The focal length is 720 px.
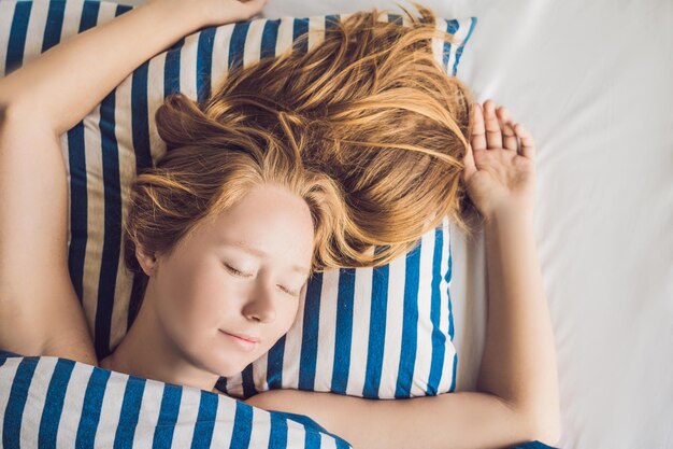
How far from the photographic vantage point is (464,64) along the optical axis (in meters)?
1.35

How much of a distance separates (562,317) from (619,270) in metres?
0.13

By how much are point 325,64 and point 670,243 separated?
67 centimetres

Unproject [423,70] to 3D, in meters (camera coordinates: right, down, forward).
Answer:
(0.15, -0.26, 1.24)

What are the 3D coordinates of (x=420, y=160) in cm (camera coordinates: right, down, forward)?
(14, -11, 122)

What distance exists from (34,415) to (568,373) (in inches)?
33.2

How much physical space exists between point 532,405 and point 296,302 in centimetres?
42

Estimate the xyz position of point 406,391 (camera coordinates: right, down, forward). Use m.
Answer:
(0.12, 0.28, 1.20)

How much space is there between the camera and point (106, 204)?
4.10ft

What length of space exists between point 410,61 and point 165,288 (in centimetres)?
55

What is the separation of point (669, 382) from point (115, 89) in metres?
1.07

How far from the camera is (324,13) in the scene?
138cm

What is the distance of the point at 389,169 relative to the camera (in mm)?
1197

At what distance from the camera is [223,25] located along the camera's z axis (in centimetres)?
132

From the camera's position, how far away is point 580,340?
1.24m

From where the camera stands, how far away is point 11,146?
1.13 meters

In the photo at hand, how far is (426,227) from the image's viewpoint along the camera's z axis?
121 centimetres

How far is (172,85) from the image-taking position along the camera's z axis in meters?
1.25
